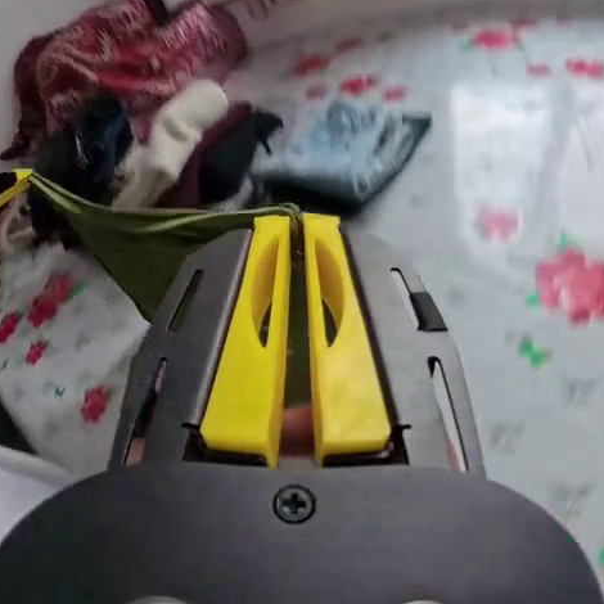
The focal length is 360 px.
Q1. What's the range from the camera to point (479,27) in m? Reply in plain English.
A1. It's about 0.999 m away.

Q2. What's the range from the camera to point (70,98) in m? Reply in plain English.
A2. It's about 1.059 m away.

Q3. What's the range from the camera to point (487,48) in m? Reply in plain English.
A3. It's about 0.907 m away.

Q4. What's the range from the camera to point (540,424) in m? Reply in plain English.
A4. It's about 0.395 m away.

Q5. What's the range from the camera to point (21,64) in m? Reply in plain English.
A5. It's about 1.048 m away.

